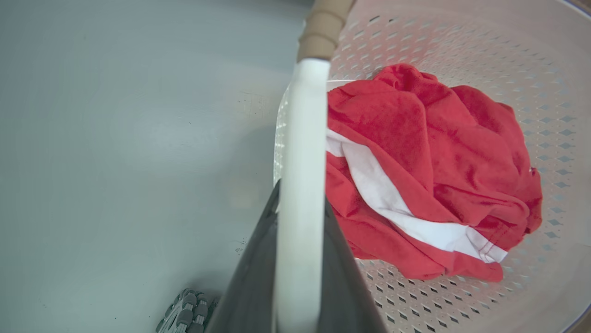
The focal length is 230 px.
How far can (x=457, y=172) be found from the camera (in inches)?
6.27

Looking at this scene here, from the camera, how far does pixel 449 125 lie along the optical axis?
0.529 feet

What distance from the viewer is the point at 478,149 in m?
0.16

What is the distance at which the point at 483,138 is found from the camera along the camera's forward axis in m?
0.16

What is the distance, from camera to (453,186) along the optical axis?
0.16m
